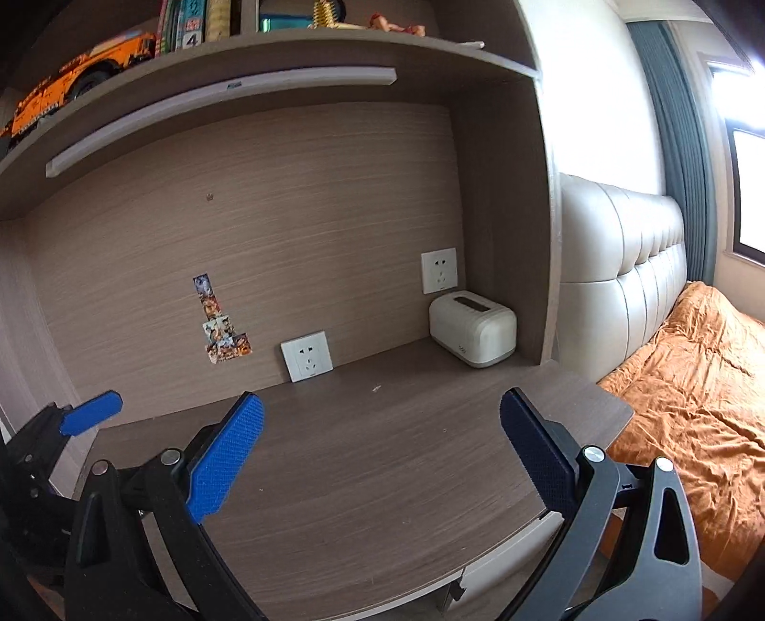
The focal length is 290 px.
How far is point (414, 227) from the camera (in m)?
0.543
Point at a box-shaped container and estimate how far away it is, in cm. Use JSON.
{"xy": [472, 328], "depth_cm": 48.0}
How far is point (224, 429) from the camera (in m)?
0.080
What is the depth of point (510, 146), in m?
0.392
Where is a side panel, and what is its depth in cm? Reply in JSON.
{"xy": [502, 230], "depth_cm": 48.2}
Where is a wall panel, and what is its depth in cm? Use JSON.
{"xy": [287, 215], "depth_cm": 44.7}
